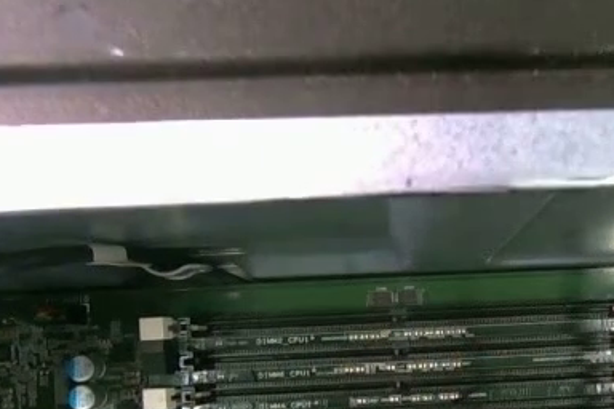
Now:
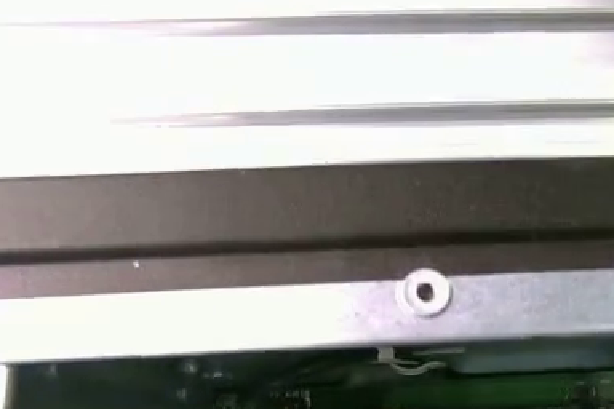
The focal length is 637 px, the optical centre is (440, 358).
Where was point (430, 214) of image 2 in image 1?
moved
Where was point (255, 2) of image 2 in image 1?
out of view
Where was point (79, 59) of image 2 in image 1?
out of view
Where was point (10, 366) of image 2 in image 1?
out of view
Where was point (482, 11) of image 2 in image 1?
out of view
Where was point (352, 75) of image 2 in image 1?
out of view
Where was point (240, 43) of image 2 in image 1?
out of view
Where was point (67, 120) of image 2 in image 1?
out of view
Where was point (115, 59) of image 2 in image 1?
out of view
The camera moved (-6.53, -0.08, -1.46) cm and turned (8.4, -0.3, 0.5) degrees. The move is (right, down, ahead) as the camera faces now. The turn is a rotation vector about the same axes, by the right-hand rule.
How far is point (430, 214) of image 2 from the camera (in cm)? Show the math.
Match in image 1: it moved, so can't triangulate
Depth ≈ 6.5 cm
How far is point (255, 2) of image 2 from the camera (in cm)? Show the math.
Match in image 1: out of view, so can't triangulate
Depth ≈ 24.1 cm
